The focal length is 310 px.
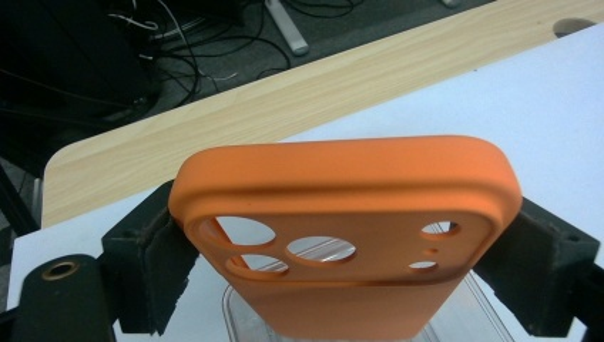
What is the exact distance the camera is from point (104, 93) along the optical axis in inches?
43.76

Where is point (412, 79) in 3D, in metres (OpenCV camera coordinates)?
(0.113, -0.092, 0.310)

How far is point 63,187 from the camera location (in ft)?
0.913

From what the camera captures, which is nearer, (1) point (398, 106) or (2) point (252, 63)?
(1) point (398, 106)

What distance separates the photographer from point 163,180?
27.3cm

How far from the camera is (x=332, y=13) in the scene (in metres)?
1.423

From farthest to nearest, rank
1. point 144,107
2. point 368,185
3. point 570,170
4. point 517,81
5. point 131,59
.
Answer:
point 144,107
point 131,59
point 517,81
point 570,170
point 368,185

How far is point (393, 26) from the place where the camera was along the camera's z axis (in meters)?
1.345

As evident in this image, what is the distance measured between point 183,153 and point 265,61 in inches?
43.92

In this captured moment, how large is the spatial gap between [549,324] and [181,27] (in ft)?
5.433

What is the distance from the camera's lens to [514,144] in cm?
23.8

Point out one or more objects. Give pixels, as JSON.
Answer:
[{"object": "orange case", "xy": [342, 230]}]

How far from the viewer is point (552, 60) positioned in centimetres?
27.8

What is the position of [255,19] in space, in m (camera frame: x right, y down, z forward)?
(-0.213, -0.718, 1.460)

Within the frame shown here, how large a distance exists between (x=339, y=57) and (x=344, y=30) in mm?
1147

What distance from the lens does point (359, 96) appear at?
30.4 centimetres

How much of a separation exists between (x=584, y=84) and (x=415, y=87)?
136 millimetres
